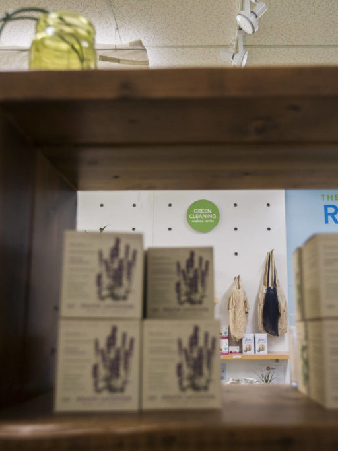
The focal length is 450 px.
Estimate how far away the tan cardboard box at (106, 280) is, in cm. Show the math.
Opposite edges: (101, 232), (101, 318)
True size ≈ 14.3 cm
Size in pixels = 318 - 232 = 86 px
Distance from the camera = focal length · true size / size in pixels = 450 · 14.3 / 86 = 74.8 cm
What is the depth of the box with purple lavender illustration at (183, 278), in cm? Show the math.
Opposite edges: (179, 247), (179, 319)
True size ≈ 13.2 cm
Size in pixels = 319 - 247 = 72 px
Distance from the camera = focal length · true size / size in pixels = 450 · 13.2 / 72 = 82.5 cm
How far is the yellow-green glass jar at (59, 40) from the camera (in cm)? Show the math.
Opposite edges: (30, 48), (95, 48)
True size ≈ 12.4 cm
Size in pixels = 95 - 30 = 65 px
Distance from the camera = focal length · true size / size in pixels = 450 · 12.4 / 65 = 85.8 cm
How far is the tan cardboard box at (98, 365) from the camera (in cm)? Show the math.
Opposite edges: (96, 319), (96, 411)
True size ≈ 14.8 cm
Size in pixels = 411 - 319 = 92 px
Distance from the camera = focal length · true size / size in pixels = 450 · 14.8 / 92 = 72.4 cm
